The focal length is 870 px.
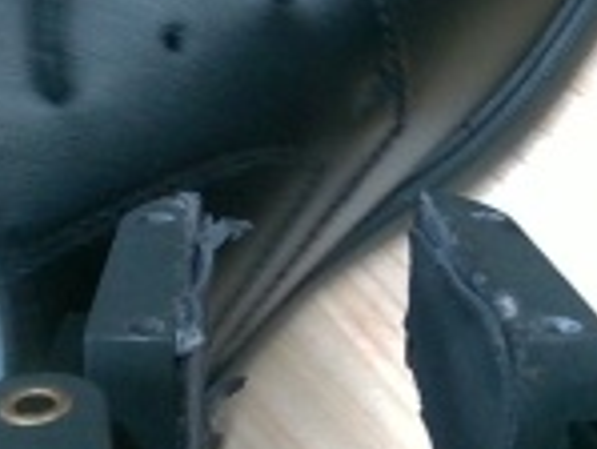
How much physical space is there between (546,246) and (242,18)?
9.5 cm

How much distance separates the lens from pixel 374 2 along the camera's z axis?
13.0 cm

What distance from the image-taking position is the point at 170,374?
0.231 feet

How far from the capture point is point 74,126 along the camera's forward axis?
104mm

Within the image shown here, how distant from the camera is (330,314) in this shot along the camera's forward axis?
19.0 centimetres

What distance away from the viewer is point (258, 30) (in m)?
0.118

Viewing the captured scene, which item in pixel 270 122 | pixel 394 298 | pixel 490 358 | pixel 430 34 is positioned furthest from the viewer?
pixel 394 298

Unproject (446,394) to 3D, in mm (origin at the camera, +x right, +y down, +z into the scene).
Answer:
(15, 18, 91)

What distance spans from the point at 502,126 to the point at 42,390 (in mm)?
129

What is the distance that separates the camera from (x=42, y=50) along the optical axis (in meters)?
0.104

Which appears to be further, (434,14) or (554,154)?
(554,154)

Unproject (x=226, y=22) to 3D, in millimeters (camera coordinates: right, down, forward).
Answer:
(-10, -27, 116)

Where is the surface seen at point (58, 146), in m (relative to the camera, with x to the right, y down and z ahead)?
(-0.029, -0.009, 0.103)

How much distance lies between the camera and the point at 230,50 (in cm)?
11.6

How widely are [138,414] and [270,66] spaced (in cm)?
6.2

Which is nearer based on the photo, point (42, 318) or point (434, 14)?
point (42, 318)

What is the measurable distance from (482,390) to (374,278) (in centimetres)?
10.9

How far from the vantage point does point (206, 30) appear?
0.114 meters

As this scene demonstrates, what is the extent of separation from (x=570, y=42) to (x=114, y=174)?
0.415 ft

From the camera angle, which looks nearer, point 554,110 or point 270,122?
point 270,122

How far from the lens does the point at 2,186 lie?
0.099 metres

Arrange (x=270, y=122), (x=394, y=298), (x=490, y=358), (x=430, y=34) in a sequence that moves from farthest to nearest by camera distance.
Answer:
1. (x=394, y=298)
2. (x=430, y=34)
3. (x=270, y=122)
4. (x=490, y=358)

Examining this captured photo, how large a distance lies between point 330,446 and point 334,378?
0.014 metres
